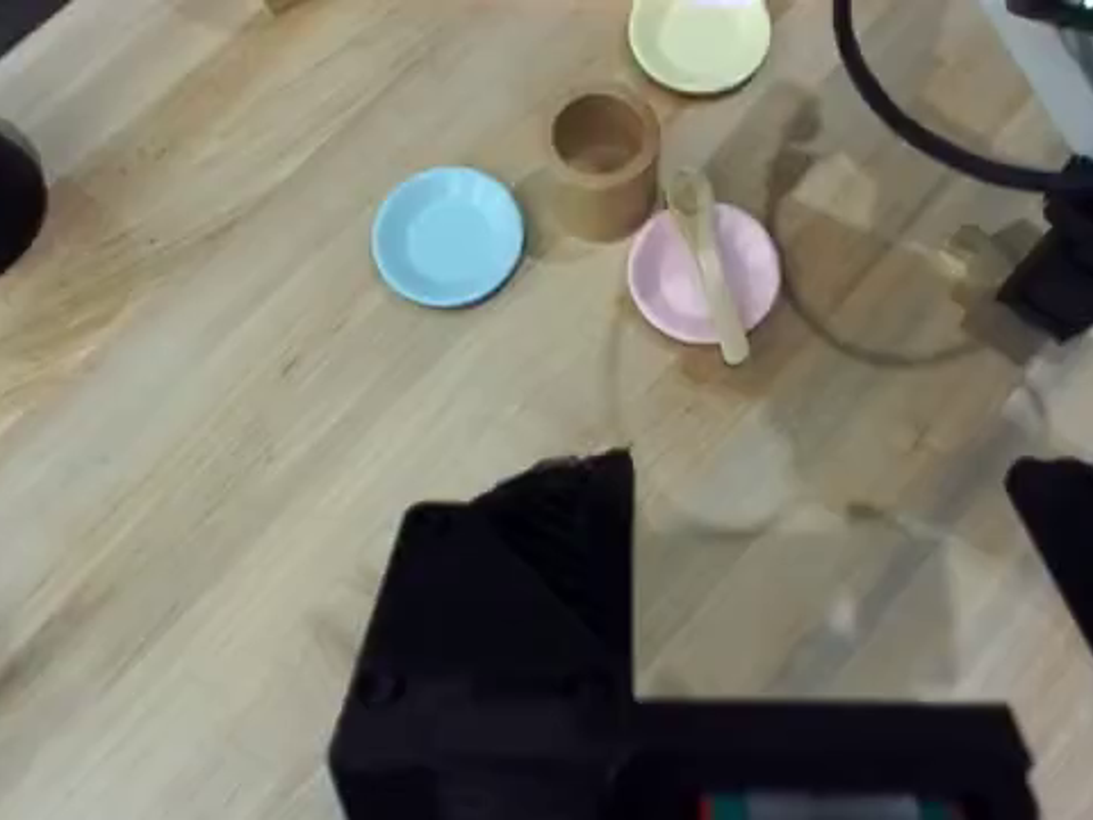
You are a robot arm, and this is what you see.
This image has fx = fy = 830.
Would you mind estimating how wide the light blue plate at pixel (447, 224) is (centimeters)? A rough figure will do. Around 8 cm
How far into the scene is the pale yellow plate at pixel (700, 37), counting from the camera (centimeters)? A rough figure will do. Around 47 cm
